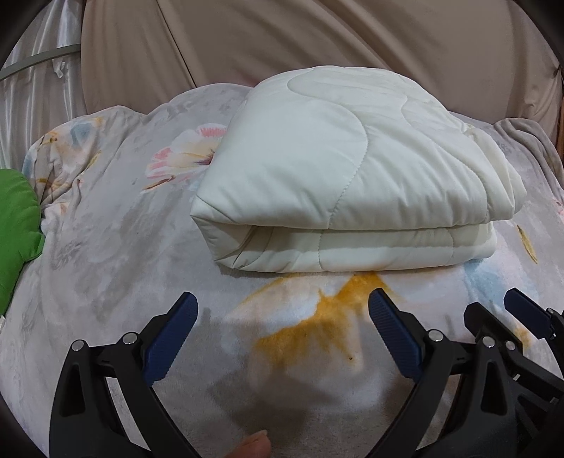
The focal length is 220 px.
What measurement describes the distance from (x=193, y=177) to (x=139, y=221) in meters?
0.10

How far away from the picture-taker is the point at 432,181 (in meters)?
0.10

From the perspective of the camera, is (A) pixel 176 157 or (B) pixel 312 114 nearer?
(B) pixel 312 114

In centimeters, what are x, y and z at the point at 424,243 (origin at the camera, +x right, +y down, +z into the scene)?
(10.4, 1.0, 13.4)

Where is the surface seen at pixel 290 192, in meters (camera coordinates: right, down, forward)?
(0.005, -0.019, 0.109)

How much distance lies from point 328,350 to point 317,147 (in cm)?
11.7

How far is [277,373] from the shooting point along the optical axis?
0.10m

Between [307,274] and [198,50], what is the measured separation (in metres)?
0.57

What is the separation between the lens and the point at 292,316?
0.437ft

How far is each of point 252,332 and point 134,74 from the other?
701mm

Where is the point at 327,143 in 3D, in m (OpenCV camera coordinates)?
(0.026, -0.048, 0.113)

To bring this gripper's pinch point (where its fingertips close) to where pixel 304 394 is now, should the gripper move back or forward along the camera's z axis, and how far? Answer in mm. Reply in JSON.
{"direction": "back", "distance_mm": 36}

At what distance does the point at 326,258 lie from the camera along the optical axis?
0.461ft

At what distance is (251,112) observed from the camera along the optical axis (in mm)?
143

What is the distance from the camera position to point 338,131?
116mm

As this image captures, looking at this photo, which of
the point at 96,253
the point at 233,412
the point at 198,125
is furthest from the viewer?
the point at 198,125

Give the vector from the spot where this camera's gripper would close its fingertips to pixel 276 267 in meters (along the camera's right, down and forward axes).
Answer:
(-0.003, -0.009, 0.018)

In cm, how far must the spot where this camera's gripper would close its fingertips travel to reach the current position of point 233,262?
3.9

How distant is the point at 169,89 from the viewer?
1.496 feet

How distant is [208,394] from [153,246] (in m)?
0.15

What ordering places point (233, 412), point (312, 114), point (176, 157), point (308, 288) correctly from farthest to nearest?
1. point (176, 157)
2. point (308, 288)
3. point (312, 114)
4. point (233, 412)

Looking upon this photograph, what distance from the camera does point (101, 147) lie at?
37.2 cm

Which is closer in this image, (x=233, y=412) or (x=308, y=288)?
(x=233, y=412)

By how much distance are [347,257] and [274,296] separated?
0.06m

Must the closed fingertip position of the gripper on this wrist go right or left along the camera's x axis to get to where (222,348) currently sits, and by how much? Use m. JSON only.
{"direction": "left", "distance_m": 0.036}

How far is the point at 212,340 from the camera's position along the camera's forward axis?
12.2 cm

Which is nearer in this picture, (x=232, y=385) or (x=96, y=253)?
(x=232, y=385)
